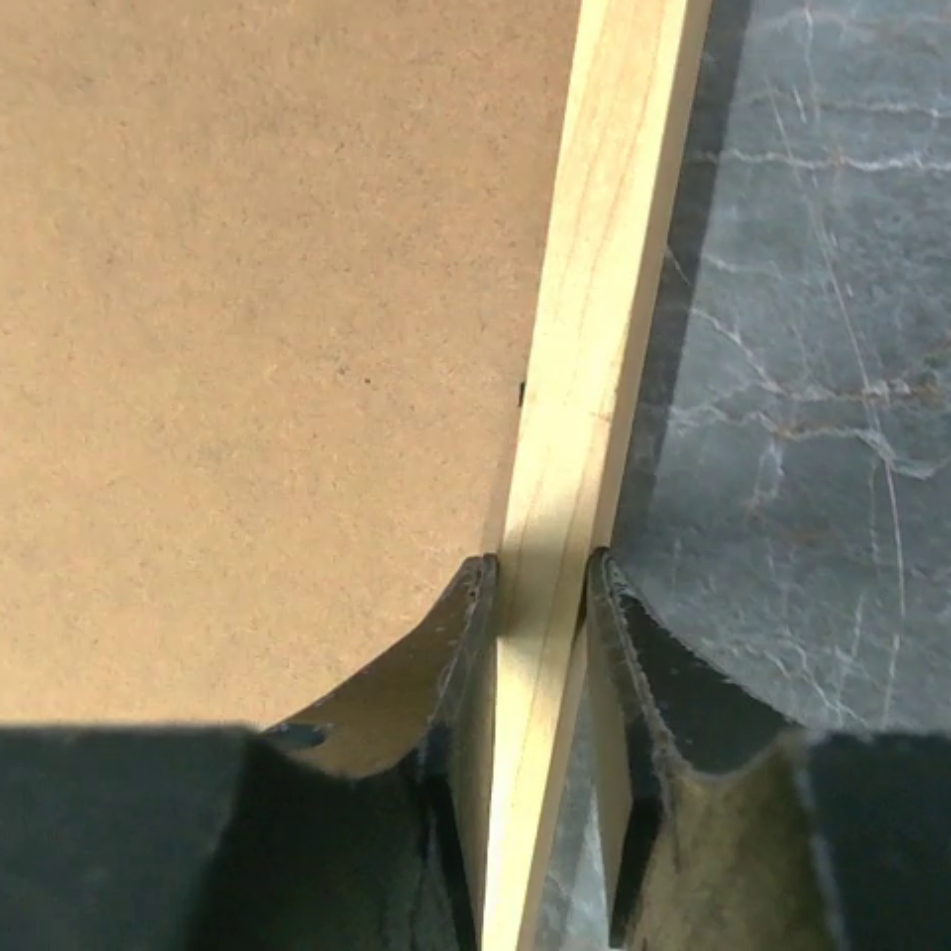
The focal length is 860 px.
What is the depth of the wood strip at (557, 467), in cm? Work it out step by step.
Actual size ≈ 1.8 cm
Edges: (513, 459), (619, 479)
Size in the image = √((619 − 513)² + (479 − 459)²) = 108 px
Distance from the camera = focal length × actual size ÷ size in the image = 860 × 1.8 ÷ 108 = 14.3 cm
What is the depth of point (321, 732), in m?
0.074
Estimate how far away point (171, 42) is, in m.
0.150
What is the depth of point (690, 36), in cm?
12.8
